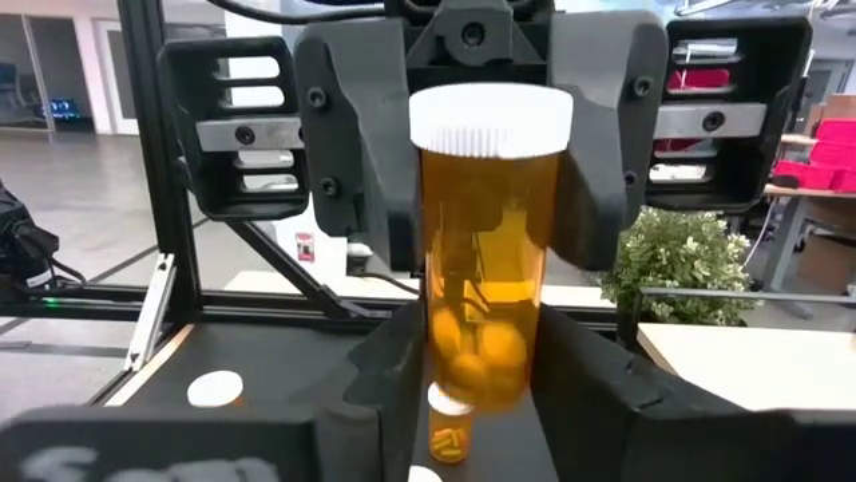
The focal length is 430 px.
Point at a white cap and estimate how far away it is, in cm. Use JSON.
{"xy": [503, 121], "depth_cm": 6.6}
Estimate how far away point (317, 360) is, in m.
0.539
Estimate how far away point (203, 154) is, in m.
0.134
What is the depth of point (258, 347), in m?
0.558
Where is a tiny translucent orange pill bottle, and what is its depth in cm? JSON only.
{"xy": [450, 414], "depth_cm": 38.8}
